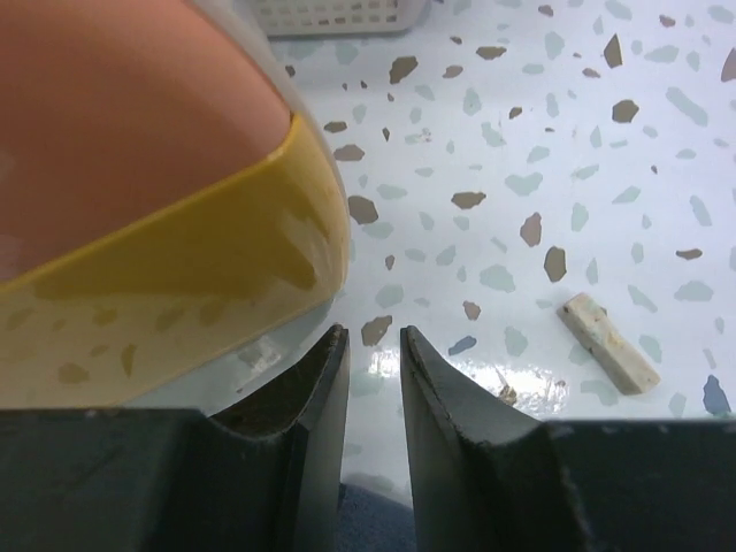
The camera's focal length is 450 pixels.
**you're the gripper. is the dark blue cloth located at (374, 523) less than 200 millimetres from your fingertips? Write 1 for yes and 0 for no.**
1

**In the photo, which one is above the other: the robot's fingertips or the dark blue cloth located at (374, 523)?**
the robot's fingertips

